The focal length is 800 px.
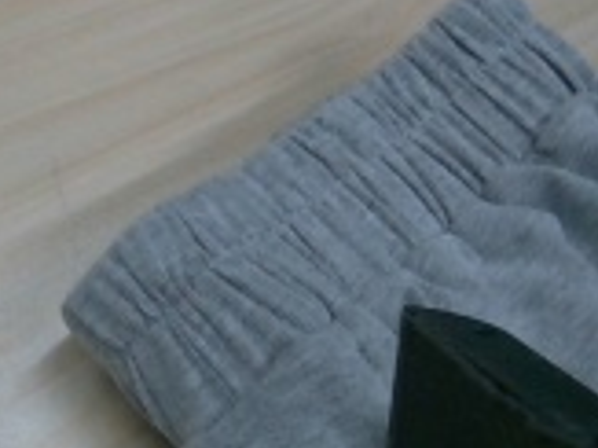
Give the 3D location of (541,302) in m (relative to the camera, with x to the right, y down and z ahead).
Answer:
(0.053, 0.019, 0.199)

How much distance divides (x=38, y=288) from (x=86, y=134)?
0.172 feet

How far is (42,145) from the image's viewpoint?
21.2 centimetres

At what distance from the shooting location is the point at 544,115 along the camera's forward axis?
22.8 centimetres

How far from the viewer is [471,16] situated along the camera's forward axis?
0.766ft

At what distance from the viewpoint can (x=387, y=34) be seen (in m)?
0.30

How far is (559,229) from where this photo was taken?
211mm

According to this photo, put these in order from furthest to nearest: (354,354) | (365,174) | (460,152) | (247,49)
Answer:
(247,49) > (460,152) > (365,174) > (354,354)

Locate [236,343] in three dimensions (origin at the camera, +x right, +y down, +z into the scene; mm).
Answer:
(-12, 23, 157)

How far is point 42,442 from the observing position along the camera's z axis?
16.8 centimetres

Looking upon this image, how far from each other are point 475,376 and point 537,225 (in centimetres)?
12.4

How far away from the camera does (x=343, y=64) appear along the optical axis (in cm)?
28.0

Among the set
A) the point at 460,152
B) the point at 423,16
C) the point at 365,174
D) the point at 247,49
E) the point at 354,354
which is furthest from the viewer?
the point at 423,16

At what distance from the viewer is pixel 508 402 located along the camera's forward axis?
8.3 cm

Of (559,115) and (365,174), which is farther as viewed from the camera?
(559,115)

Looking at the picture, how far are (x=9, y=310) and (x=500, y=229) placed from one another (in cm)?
11.8

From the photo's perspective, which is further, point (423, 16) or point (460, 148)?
point (423, 16)

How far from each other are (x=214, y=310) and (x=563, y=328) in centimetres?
8.6

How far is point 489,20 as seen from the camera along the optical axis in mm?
235

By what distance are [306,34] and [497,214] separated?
0.11m

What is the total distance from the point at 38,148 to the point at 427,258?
10.5cm

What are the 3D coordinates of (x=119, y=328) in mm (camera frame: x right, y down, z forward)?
(-36, 21, 159)
